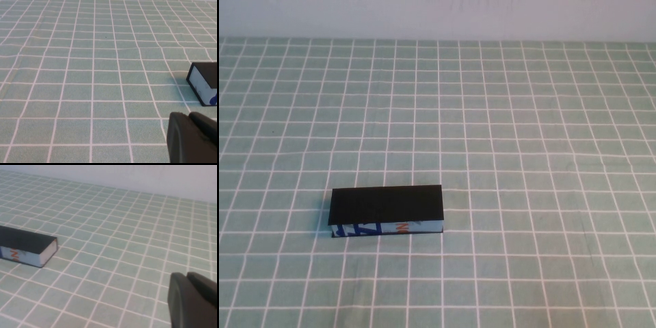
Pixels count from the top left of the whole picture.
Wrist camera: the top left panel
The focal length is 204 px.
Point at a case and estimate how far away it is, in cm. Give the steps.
Position in the image: (203, 83)
Opposite edges: (201, 62), (201, 104)
Size in the image = 104 - 62 = 42 px
True size: about 7.1 cm
Distance = focal length * true size / size in the image = 204 * 7.1 / 42 = 34.5 cm
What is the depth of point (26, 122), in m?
0.279
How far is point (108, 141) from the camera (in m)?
0.260
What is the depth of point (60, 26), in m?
0.515
